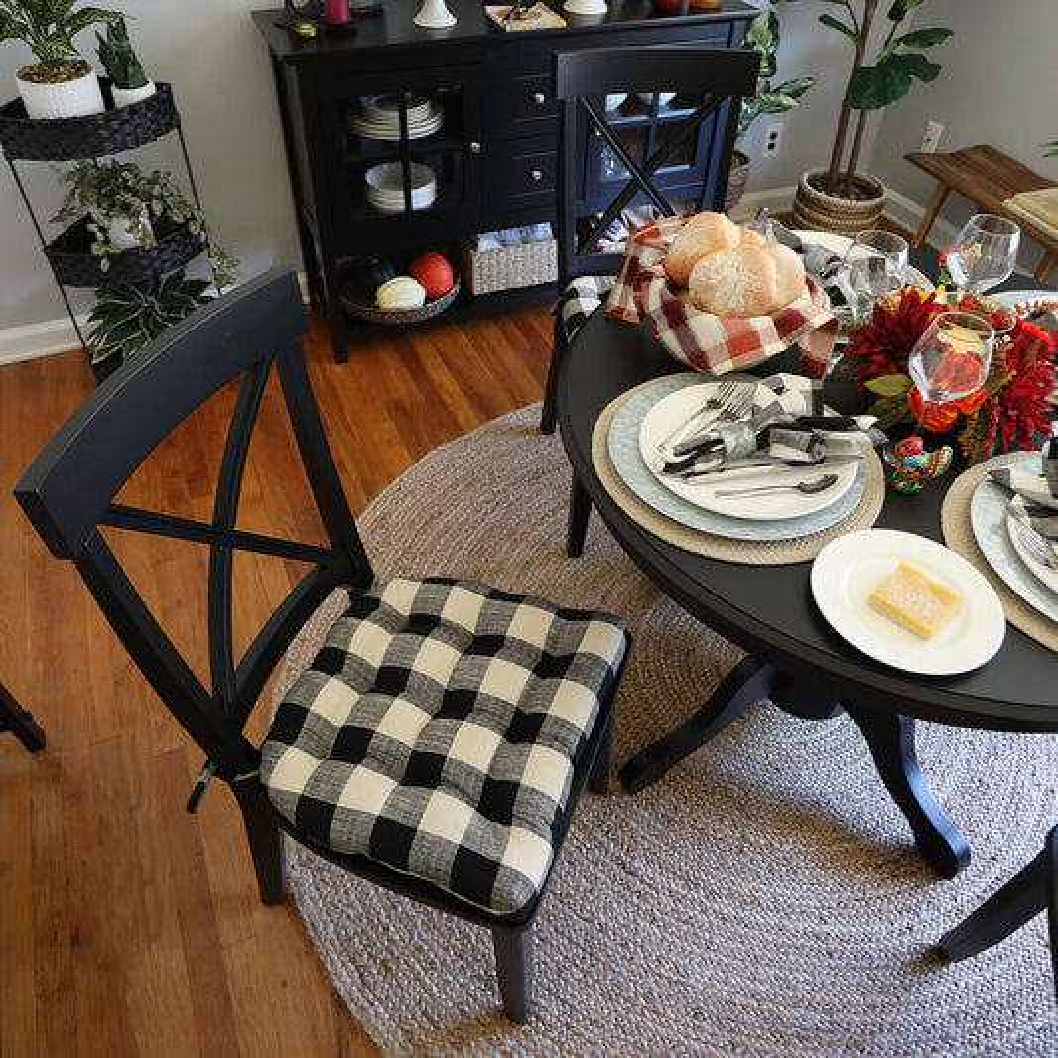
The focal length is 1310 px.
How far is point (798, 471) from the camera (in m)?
1.635
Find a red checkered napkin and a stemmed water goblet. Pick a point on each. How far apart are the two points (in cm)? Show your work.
Red checkered napkin: at (709, 328), depth ≈ 173.9 cm
Stemmed water goblet: at (947, 364), depth ≈ 158.7 cm
Offset across the image ≈ 27.5 cm
Depth offset = 173.9 - 158.7 = 15.2 cm
Distance = sqrt(offset across the image^2 + depth offset^2) = sqrt(27.5^2 + 15.2^2) = 31.4 cm
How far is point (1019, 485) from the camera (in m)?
1.605
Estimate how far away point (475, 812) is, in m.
1.576
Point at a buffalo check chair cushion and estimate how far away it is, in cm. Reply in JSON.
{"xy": [445, 733], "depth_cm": 164.9}
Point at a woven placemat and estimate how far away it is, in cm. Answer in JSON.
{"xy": [725, 542], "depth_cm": 156.9}
